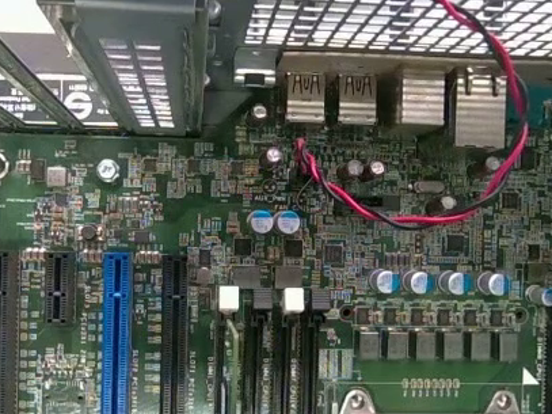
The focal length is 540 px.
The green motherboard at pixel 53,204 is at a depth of 19 cm.
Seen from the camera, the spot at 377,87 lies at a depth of 20 cm.
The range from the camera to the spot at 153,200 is 19 cm.
